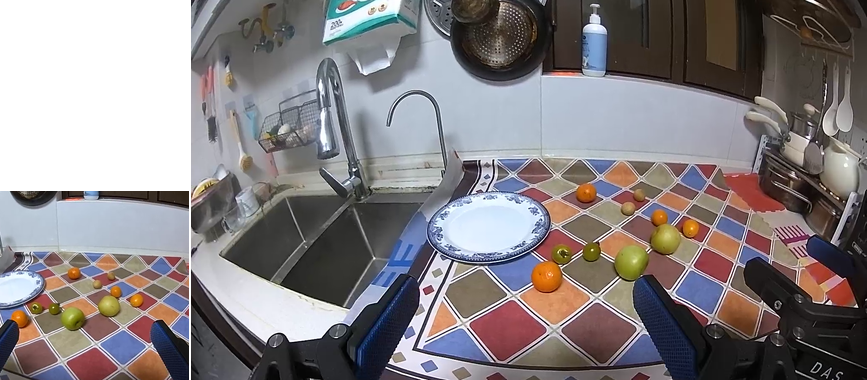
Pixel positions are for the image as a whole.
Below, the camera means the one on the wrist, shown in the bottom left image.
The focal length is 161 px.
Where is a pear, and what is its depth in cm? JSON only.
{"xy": [109, 305], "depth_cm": 35.4}
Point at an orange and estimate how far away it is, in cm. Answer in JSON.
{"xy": [19, 318], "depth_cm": 32.2}
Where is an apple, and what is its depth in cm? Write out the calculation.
Position in the image: (72, 318)
Edges: (64, 310), (81, 327)
Apparent size = sqrt((81 - 64)^2 + (327 - 310)^2) = 24 px
True size ≈ 5.0 cm
Distance = focal length * true size / apparent size = 161 * 5.0 / 24 = 33.5 cm
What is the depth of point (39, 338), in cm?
30.8
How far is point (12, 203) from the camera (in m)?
0.589
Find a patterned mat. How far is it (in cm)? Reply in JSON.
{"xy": [82, 356], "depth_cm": 27.1}
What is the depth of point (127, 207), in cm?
55.6
